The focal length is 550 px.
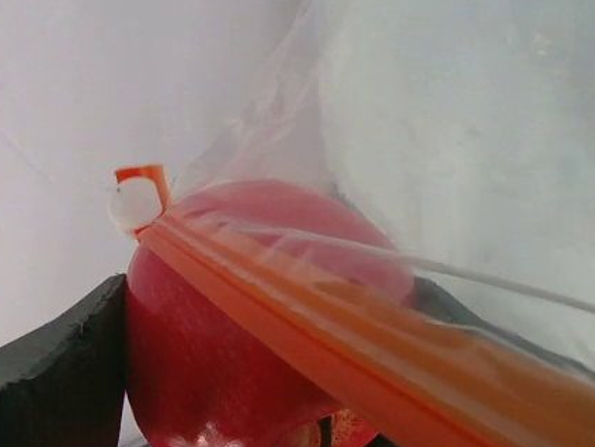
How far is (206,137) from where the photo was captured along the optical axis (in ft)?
1.774

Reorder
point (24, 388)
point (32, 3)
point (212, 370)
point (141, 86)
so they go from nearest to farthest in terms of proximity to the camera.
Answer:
point (24, 388)
point (212, 370)
point (32, 3)
point (141, 86)

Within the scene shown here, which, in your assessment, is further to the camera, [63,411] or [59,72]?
[59,72]

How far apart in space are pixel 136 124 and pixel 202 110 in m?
0.064

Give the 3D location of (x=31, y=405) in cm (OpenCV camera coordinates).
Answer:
(-3.8, 2.6, 7.6)

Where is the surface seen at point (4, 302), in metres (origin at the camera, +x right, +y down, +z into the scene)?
(-0.297, 0.080, 0.539)

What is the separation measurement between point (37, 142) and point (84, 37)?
0.103 meters

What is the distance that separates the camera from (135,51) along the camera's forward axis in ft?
1.525

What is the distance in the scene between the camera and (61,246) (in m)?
0.535

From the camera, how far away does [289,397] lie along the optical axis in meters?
0.103

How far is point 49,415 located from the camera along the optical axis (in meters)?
0.082

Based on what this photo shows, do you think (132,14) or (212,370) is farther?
(132,14)

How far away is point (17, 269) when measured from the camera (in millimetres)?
527

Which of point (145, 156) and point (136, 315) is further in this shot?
point (145, 156)

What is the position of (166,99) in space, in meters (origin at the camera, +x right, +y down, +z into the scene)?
(-0.123, -0.116, 0.500)

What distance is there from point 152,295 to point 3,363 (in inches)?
1.35

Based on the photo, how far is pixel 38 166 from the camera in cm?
48.2

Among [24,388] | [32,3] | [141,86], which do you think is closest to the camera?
[24,388]

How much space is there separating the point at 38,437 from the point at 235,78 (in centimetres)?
47.2

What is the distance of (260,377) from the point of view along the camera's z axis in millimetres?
102

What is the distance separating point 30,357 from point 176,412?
3.2 centimetres

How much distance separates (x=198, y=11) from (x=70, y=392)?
0.438 m

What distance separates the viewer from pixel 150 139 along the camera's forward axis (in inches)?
20.33
